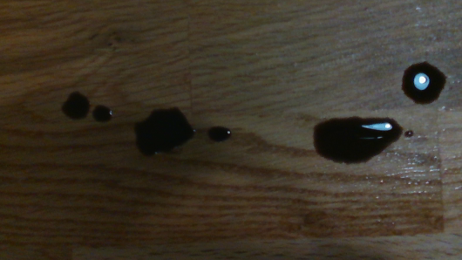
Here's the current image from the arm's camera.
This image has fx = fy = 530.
1. Check the length of the spill near <344, 140>. No need to be exact.
Approx. 3 cm.
2. Does the width of the spill near <344, 140> exceed 0.7 cm?
Yep.
3. So how far away from us is the spill near <344, 140> in this picture? No need to be exact.
Approx. 20 cm.
